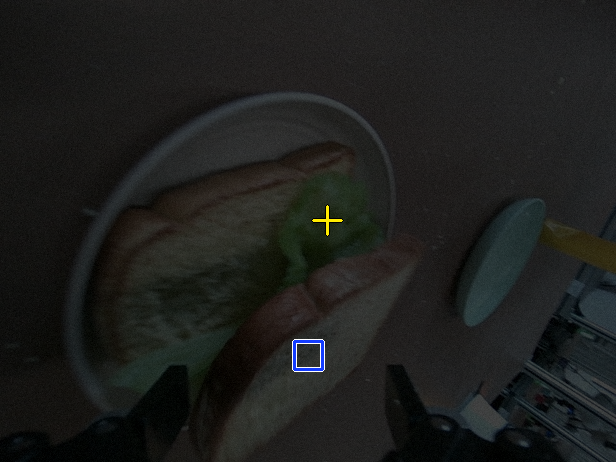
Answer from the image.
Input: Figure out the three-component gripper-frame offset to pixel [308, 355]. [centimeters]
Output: 0.9 centimeters right, 1.2 centimeters up and 0.5 centimeters back
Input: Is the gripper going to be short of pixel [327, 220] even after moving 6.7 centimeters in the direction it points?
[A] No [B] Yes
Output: [A] No
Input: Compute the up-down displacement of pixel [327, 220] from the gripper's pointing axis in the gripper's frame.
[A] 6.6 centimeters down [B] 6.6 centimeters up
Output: [B] 6.6 centimeters up
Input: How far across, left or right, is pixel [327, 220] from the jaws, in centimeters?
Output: 1.9 centimeters right
